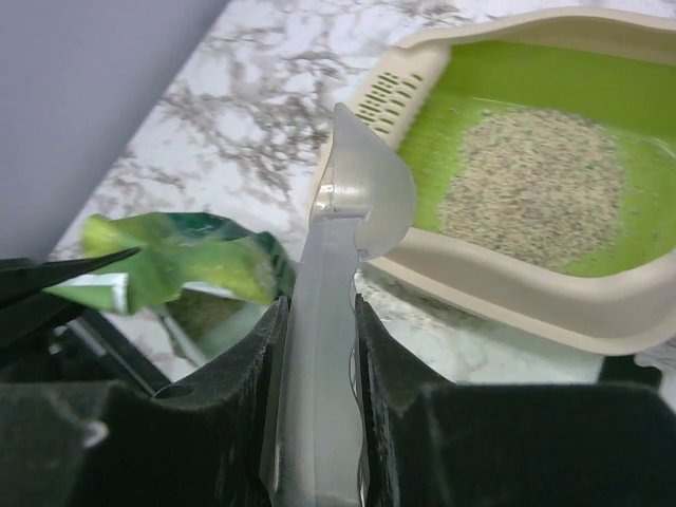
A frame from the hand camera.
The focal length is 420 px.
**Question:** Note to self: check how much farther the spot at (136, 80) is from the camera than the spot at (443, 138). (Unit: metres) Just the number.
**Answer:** 0.223

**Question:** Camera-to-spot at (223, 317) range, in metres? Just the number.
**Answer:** 0.357

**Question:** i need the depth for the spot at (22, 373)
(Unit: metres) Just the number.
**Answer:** 0.460

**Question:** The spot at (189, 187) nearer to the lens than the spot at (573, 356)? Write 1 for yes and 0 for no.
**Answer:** 0

